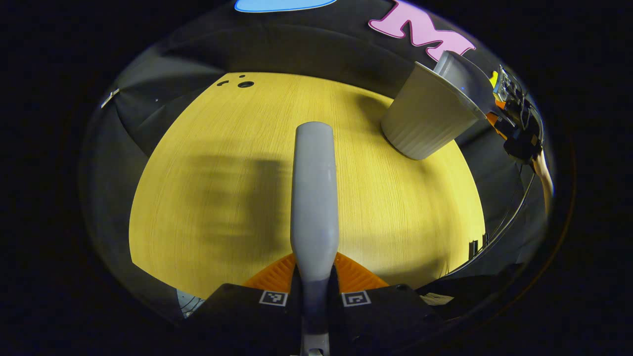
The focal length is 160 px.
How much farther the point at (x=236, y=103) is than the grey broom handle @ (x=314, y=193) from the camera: 9.0 inches.
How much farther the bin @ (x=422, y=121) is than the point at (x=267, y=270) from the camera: 6.3 inches.
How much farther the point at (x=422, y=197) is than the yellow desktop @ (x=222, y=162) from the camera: 2.5 inches.
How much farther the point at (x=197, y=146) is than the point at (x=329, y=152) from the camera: 5.1 inches.
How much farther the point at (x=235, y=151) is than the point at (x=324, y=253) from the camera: 6.8 inches.
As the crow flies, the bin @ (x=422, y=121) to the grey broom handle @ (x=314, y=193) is 12.5 inches.
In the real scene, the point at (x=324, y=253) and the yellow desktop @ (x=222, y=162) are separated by 10.0 inches, point to point.
